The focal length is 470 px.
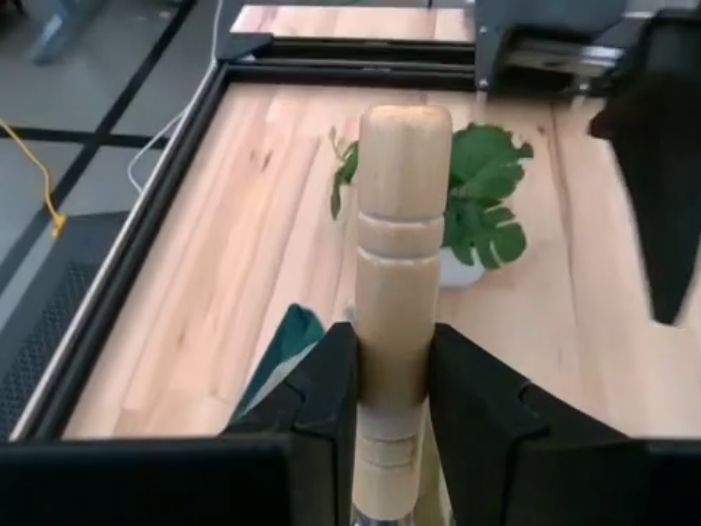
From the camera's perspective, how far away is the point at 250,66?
1.935ft

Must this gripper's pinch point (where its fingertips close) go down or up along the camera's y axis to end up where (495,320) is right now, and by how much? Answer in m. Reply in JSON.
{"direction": "down", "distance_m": 0.027}

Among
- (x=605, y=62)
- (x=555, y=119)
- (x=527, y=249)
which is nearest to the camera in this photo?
(x=605, y=62)

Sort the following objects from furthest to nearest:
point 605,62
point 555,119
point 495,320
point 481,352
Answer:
point 555,119
point 495,320
point 605,62
point 481,352

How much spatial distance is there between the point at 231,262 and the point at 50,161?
178.8cm

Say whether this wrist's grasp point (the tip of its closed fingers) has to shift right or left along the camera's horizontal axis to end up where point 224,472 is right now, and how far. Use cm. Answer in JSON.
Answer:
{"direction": "left", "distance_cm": 1.9}

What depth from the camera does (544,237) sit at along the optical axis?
0.432 m

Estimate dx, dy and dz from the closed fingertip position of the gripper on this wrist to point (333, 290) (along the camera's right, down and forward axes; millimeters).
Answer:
(-25, 4, 307)

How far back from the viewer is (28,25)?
2435 millimetres

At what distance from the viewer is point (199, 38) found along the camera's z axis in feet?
7.358

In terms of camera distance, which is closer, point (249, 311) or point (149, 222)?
point (249, 311)

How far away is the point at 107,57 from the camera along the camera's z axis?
2.204 meters

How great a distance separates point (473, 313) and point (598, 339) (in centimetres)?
9.8

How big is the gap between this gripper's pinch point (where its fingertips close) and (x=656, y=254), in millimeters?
107

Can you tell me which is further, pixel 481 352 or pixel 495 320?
pixel 495 320

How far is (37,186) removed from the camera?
1756mm

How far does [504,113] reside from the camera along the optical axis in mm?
530

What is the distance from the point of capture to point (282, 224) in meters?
0.462

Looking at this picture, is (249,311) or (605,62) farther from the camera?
(249,311)

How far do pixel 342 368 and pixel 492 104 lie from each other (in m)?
0.526

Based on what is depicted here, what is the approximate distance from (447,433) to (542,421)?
0.024 metres

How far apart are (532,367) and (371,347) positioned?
1.005 feet

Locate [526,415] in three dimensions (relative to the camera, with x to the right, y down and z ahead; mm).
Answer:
(24, 21, 64)

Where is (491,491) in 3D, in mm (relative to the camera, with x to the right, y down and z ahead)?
(20, 32, 65)

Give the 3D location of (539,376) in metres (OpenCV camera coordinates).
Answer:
(0.144, 0.087, 0.359)

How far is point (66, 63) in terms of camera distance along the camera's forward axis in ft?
7.229

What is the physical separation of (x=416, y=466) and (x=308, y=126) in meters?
0.481
